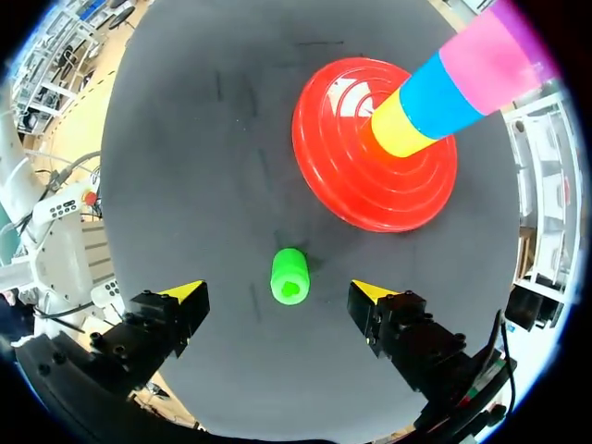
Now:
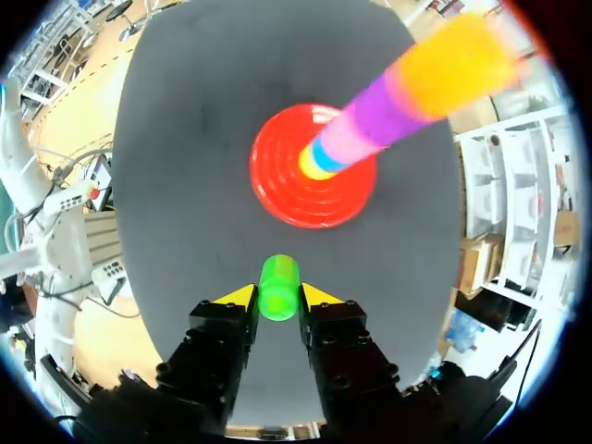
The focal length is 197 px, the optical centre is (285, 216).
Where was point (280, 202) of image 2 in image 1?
[349, 190]
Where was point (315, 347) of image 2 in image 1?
on the gripper
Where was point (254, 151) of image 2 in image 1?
[300, 110]
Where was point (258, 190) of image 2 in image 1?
[307, 173]
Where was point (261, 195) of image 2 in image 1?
[312, 182]
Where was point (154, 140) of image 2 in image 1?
[149, 116]
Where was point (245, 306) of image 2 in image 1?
on the gripper
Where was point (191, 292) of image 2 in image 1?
[207, 329]
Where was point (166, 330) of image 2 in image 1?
[178, 368]
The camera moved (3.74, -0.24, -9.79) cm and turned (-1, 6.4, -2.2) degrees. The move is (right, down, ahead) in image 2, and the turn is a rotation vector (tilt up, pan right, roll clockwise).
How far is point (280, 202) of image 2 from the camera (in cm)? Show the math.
Same point in image 1: (349, 190)
Lens distortion: small
With the camera's turn undone = (349, 190) rotated by (1, -6.4, 2.2) degrees = (327, 189)
Disparity in x = 327 - 280 = 47 px
Pixels from centre = 327 - 285 = 42 px
Depth = (focal length * move right - pixels from centre * move ahead) / disparity = (197 * 3.74 - 42 * (-9.79)) / 47 = (736.78 - (-411.18)) / 47 = 1147.96 / 47 = 24.4 cm
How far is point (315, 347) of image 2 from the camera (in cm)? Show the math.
Same point in image 1: it moves with the camera, so can't triangulate
Depth: about 6.8 cm
